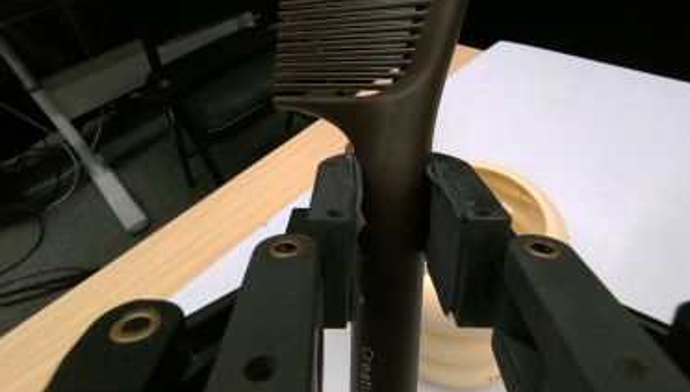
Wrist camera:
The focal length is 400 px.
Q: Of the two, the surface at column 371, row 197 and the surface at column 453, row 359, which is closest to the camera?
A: surface at column 371, row 197
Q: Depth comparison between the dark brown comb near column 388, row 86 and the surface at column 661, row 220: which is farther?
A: surface at column 661, row 220
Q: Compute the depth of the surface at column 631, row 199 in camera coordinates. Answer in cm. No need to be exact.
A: 31
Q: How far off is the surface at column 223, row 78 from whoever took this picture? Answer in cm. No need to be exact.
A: 104
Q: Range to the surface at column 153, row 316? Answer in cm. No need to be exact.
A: 6
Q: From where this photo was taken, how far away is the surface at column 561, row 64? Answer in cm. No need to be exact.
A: 46
